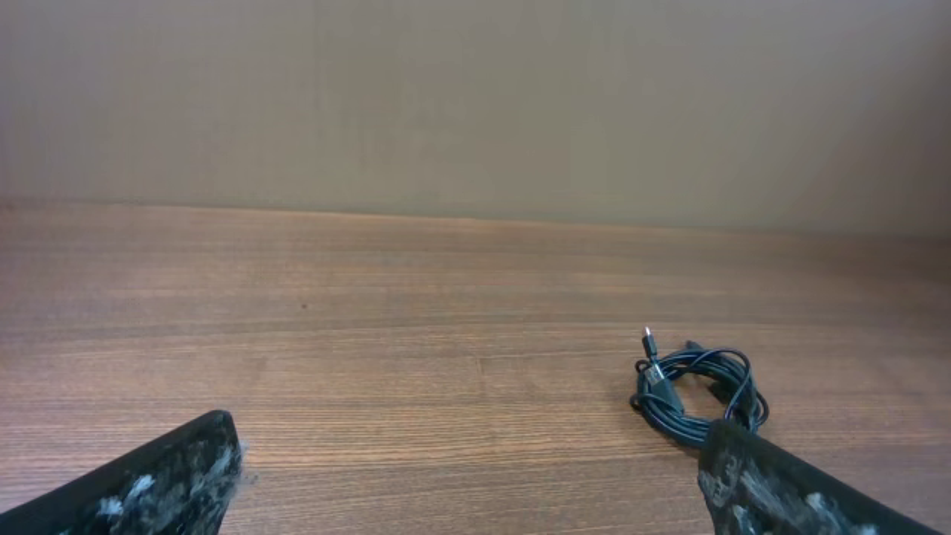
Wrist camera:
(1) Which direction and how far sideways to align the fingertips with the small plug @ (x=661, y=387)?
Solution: 134 mm right
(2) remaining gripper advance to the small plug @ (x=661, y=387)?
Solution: 204 mm
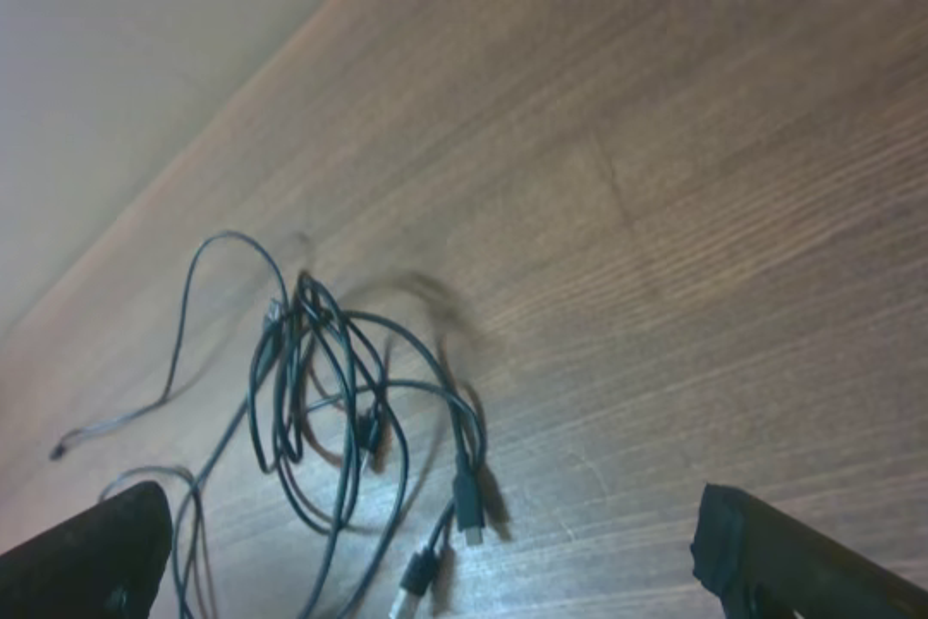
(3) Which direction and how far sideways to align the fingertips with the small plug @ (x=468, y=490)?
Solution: 11 mm right
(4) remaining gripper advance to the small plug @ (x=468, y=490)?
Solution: 119 mm
